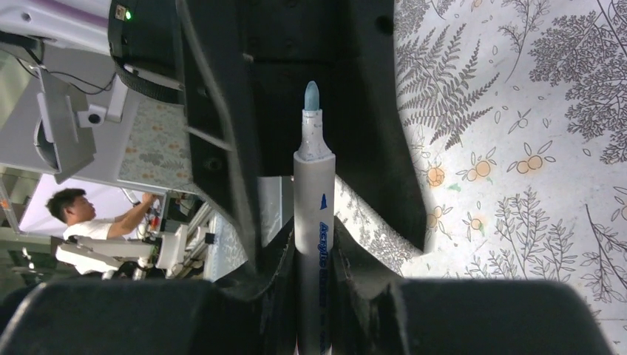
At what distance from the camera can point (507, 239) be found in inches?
8.60

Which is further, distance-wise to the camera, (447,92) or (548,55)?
(447,92)

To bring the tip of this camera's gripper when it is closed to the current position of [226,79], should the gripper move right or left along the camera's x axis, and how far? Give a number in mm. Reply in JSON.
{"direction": "left", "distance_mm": 25}

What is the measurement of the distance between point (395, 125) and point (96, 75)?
2.705 ft

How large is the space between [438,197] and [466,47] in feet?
0.450

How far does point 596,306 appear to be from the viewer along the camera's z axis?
0.172 metres

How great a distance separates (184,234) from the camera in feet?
3.452

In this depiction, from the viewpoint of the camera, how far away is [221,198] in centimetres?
11.5

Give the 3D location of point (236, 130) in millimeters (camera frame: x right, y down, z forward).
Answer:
(-22, -14, 87)

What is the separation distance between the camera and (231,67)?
95 millimetres

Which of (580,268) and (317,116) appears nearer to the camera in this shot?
(317,116)

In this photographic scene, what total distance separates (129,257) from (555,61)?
1183mm

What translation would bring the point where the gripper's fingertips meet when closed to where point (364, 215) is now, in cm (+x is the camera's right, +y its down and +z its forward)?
(5.4, 1.9, 20.2)

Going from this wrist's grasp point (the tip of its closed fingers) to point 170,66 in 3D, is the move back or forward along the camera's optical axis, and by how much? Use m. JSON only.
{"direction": "forward", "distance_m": 0.042}

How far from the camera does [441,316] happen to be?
0.031 m

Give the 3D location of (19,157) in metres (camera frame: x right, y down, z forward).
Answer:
(-1.681, -0.132, 1.790)

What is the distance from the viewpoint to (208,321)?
0.108 ft

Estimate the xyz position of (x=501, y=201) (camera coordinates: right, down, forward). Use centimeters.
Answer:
(13.3, 1.5, 22.7)

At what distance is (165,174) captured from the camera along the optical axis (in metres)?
2.253

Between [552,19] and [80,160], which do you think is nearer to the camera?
[552,19]

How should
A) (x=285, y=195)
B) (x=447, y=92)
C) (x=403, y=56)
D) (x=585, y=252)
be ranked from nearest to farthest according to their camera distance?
(x=585, y=252) → (x=447, y=92) → (x=403, y=56) → (x=285, y=195)

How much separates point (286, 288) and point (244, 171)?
0.102ft

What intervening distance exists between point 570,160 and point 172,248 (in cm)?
106.6

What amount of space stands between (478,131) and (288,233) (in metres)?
0.208

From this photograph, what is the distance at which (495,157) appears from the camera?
0.785 feet

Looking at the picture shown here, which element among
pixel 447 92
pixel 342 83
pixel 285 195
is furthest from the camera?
pixel 285 195

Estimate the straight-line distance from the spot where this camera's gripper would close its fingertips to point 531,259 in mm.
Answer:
152
